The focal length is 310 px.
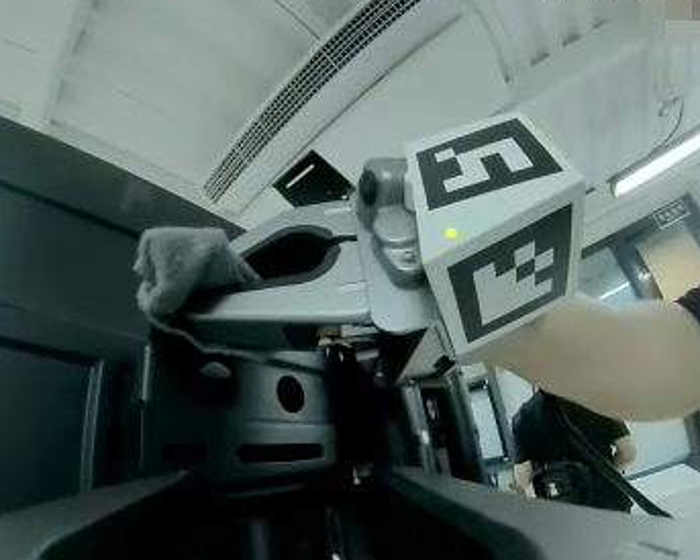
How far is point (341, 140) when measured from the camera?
1.407 m

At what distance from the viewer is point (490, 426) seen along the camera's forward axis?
9.704ft

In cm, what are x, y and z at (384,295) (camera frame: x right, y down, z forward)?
(1.5, 0.6, 13.6)

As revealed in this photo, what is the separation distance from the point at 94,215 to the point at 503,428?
11.695 ft

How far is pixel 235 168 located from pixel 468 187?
58.99 inches

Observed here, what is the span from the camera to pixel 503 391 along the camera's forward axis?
305.3 centimetres

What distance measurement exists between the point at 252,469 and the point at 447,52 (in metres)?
1.506

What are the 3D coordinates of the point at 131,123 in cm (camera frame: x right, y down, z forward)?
(-107.6, -85.4, 128.6)

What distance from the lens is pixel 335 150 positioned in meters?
1.450

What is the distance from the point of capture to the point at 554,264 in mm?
118

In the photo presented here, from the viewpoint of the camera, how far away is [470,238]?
0.332 feet

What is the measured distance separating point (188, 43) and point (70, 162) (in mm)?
1302

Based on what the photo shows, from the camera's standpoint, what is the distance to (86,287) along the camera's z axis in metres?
0.201

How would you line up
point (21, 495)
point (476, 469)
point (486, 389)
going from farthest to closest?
point (486, 389)
point (476, 469)
point (21, 495)

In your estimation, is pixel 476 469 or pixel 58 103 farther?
pixel 58 103

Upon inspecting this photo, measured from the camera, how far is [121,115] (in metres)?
1.230

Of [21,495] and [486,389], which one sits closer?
[21,495]

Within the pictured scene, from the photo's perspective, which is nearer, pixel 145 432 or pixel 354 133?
pixel 145 432

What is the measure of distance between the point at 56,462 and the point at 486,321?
0.266 metres

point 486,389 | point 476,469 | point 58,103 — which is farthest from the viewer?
point 486,389

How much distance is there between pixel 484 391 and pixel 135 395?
3.527 metres

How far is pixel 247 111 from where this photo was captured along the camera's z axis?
4.727 feet

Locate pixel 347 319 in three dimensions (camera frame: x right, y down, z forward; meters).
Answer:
(-0.001, 0.017, 0.136)
